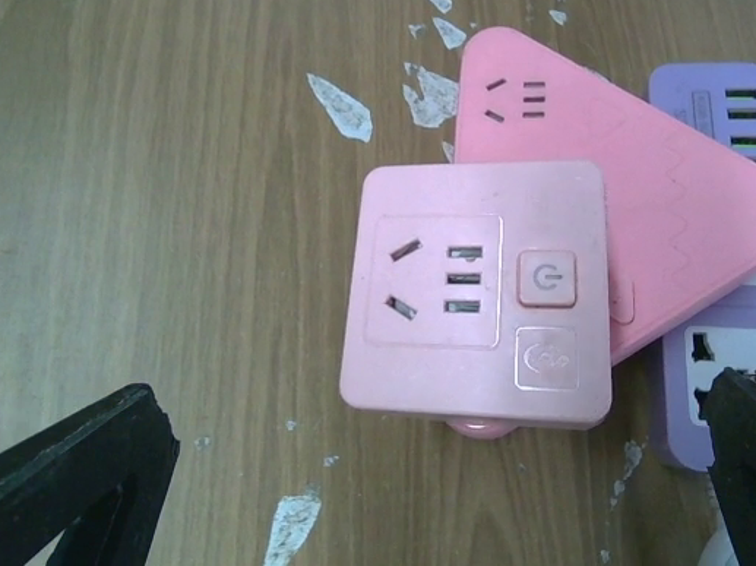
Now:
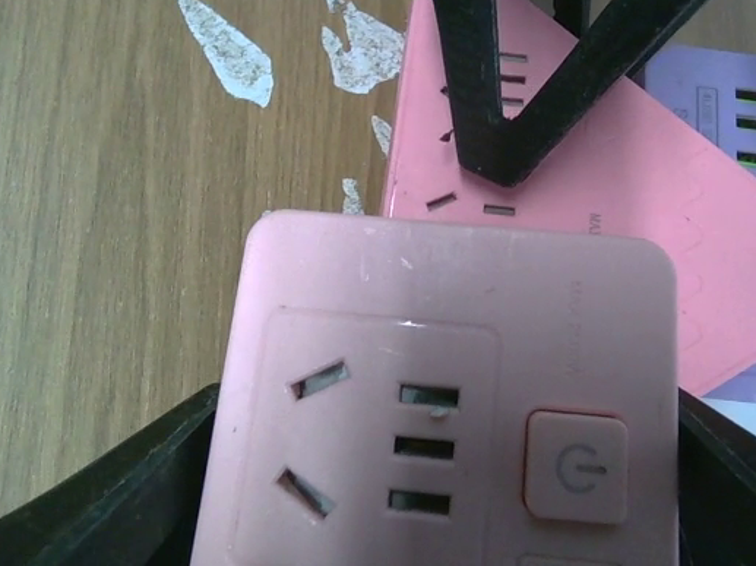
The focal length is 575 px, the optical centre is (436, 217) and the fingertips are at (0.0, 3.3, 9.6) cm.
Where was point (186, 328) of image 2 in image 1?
[323, 289]
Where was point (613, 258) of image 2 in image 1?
[561, 168]
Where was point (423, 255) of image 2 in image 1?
[458, 180]
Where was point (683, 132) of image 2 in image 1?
[663, 119]
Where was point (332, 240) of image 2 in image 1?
[409, 178]
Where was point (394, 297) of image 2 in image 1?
[444, 204]
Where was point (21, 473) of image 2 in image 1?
[229, 378]
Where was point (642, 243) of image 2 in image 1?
[582, 160]
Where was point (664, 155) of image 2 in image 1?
[650, 137]
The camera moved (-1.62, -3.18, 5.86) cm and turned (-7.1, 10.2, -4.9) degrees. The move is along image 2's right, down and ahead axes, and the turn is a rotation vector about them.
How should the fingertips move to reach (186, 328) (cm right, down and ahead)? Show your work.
In image 1: (323, 289)
Lens distortion: small
Corrected for the turn = (323, 289) rotated by (7.1, -10.2, 4.9) degrees = (210, 204)
Disparity in y = 204 - 328 = -124 px
Pixels from centre = 204 - 217 = -13 px
Depth = (focal length · move down - pixels from centre · move ahead) / disparity = (575 · (-3.18) - (-13) · 5.86) / (-124) = (-1828.5 - (-76.18)) / (-124) = -1752.32 / (-124) = 14.1 cm
Right of the camera = (x - centre x) · depth / focal length = (186 - 436) · 14.1 / 575 = -6.1 cm
Down from the camera = (y - centre y) · depth / focal length = (328 - 217) · 14.1 / 575 = 2.7 cm
From the fingertips = (right, down, depth) - fingertips = (-6.1, 2.7, 14.1) - (0.0, 3.3, 9.6) = (-6.1, -0.6, 4.5) cm
Is that point where the fingertips would close? no
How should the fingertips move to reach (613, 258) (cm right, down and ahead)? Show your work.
In image 1: (561, 168)
Lens distortion: small
Corrected for the turn = (561, 168) rotated by (7.1, -10.2, 4.9) degrees = (465, 104)
Disparity in y = 104 - 258 = -154 px
Pixels from centre = 104 - 217 = -113 px
Depth = (focal length · move down - pixels from centre · move ahead) / disparity = (575 · (-3.18) - (-113) · 5.86) / (-154) = (-1828.5 - (-662.18)) / (-154) = -1166.32 / (-154) = 7.6 cm
Right of the camera = (x - centre x) · depth / focal length = (613 - 436) · 7.6 / 575 = 2.3 cm
Down from the camera = (y - centre y) · depth / focal length = (258 - 217) · 7.6 / 575 = 0.5 cm
From the fingertips = (right, down, depth) - fingertips = (2.3, 0.5, 7.6) - (0.0, 3.3, 9.6) = (2.3, -2.8, -2.0) cm
Is that point where the fingertips would close? no
